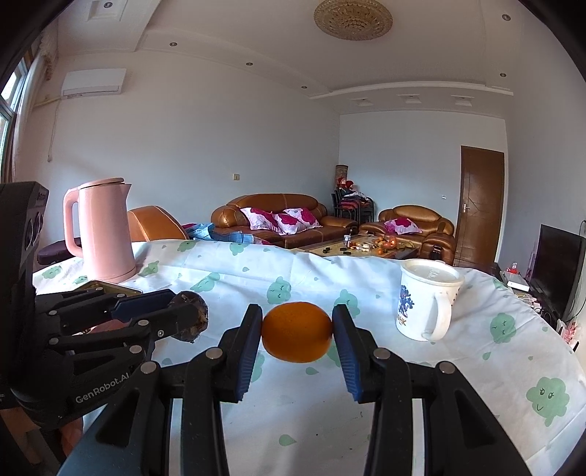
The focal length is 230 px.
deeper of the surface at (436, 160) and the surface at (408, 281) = the surface at (436, 160)
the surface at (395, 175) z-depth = 382 centimetres
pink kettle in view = yes
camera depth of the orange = 11 centimetres
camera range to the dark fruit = 15 centimetres
